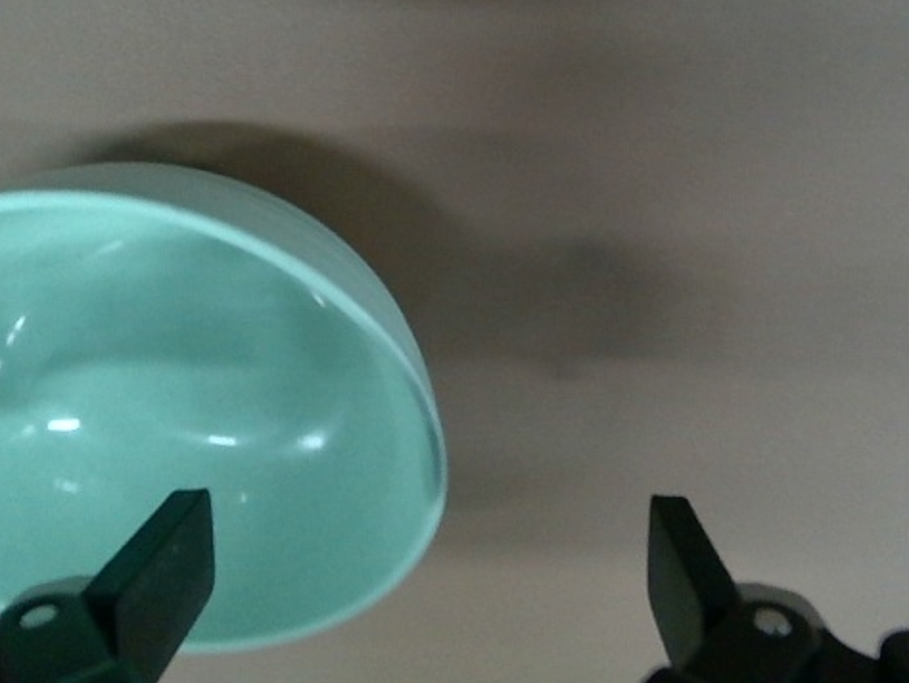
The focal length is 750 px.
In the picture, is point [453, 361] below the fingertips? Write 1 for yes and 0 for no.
0
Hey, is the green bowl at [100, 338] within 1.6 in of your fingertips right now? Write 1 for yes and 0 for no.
0
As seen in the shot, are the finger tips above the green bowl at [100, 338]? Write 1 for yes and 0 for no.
0
